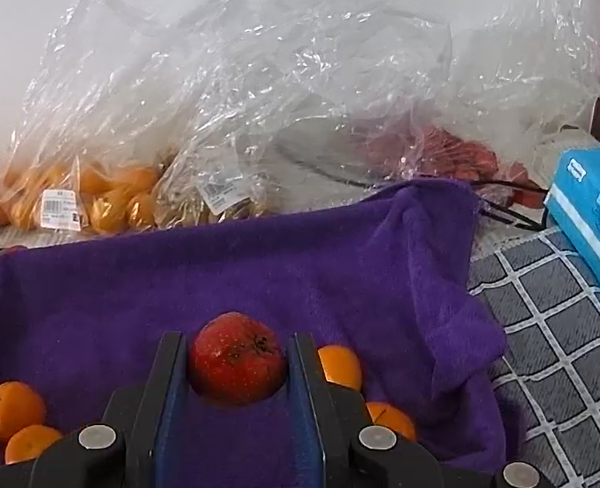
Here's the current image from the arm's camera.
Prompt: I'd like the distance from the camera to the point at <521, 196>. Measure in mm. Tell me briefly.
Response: The depth of the point at <521, 196> is 385 mm.

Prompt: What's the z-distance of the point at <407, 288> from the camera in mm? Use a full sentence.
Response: The image puts the point at <407, 288> at a depth of 315 mm.

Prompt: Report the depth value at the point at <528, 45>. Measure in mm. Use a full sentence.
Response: In camera coordinates, the point at <528, 45> has a depth of 385 mm.

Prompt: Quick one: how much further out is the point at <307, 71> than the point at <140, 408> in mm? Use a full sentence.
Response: The distance from the camera to the point at <307, 71> exceeds that to the point at <140, 408> by 182 mm.

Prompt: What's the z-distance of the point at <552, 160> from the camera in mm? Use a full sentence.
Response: From where the picture was taken, the point at <552, 160> is about 427 mm away.

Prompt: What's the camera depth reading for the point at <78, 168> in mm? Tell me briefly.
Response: The depth at the point at <78, 168> is 386 mm.

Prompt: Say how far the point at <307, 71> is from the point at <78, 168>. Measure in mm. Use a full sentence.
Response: The 3D distance between the point at <307, 71> and the point at <78, 168> comes to 237 mm.

